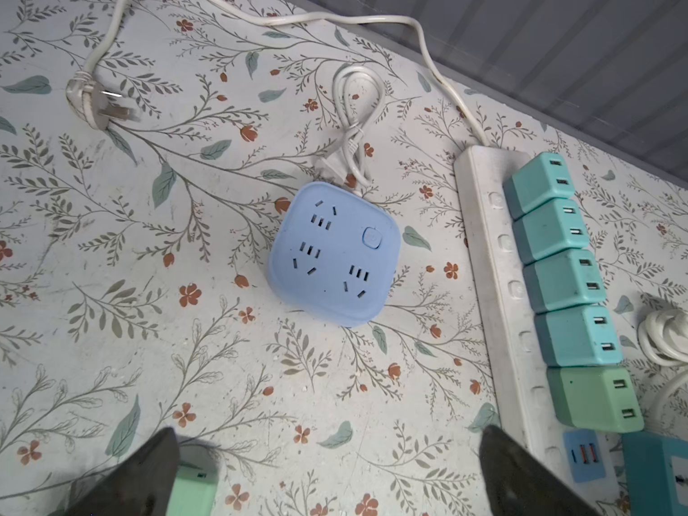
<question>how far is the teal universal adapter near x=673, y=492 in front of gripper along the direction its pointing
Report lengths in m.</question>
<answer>0.084 meters in the pointing direction.</answer>
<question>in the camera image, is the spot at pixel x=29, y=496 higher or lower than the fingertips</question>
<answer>The spot at pixel x=29, y=496 is lower in the camera image.</answer>
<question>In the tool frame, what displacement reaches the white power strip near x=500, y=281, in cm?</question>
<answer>Shift 15.7 centimeters right, 4.3 centimeters down and 17.7 centimeters forward.</answer>
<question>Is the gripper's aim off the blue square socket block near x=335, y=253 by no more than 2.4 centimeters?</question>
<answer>Yes</answer>
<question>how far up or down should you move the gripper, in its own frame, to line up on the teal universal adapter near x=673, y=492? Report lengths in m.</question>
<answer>Go 0.181 meters down.</answer>
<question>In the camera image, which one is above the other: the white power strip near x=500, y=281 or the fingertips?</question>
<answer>In the camera image, the white power strip near x=500, y=281 is above the fingertips.</answer>
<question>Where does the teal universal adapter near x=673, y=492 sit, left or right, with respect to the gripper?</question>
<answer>Right, that's it.</answer>
